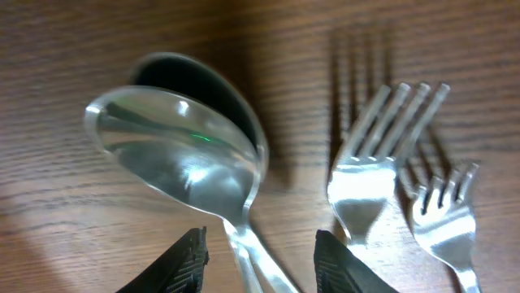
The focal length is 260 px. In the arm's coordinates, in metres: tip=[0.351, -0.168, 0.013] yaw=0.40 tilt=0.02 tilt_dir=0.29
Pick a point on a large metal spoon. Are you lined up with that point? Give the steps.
Large metal spoon: at (166, 137)
Going straight down, the gripper lands at: (256, 203)
Gap right in the picture ≈ -0.028 m
Gap up in the picture ≈ 0.038 m
Picture right, in the arm's axes = (cos(yaw), sin(yaw)) = (cos(0.40), sin(0.40)) = (0.921, 0.389)
Picture up, in the arm's axes = (-sin(yaw), cos(yaw)) = (-0.389, 0.921)
Move = gap right × picture right + gap up × picture up = -0.028 × (0.921, 0.389) + 0.038 × (-0.389, 0.921) = (-0.041, 0.024) m
Target = tip + move = (0.351, -0.168) + (-0.041, 0.024) = (0.310, -0.144) m
Length of the move = √((-0.041)² + 0.024²) = 0.048 m
Lined up (within 0.02 m)? 0.048 ≥ 0.02, so no
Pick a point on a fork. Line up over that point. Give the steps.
Fork: at (441, 219)
Going straight down, the gripper lands at: (256, 203)
Gap right in the picture ≈ 0.081 m
Gap up in the picture ≈ -0.005 m
Picture right, in the arm's axes = (cos(yaw), sin(yaw)) = (cos(0.40), sin(0.40)) = (0.921, 0.389)
Picture up, in the arm's axes = (-sin(yaw), cos(yaw)) = (-0.389, 0.921)
Move = gap right × picture right + gap up × picture up = 0.081 × (0.921, 0.389) + (-0.005) × (-0.389, 0.921) = (0.077, 0.027) m
Target = tip + move = (0.351, -0.168) + (0.077, 0.027) = (0.428, -0.141) m
Length of the move = √(0.077² + 0.027²) = 0.082 m
Lined up to begin with (within 0.02 m)? 0.082 ≥ 0.02, so no
